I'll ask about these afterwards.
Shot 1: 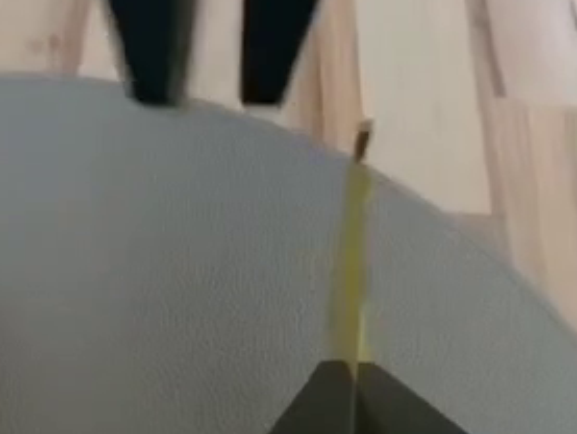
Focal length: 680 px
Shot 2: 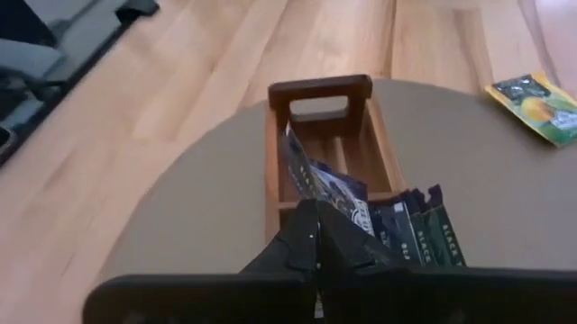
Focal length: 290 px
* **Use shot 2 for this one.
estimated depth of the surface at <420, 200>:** 14 cm
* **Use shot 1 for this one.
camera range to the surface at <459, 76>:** 25 cm
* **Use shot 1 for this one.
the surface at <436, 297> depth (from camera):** 19 cm
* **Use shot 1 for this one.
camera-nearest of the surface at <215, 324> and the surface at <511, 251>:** the surface at <215, 324>
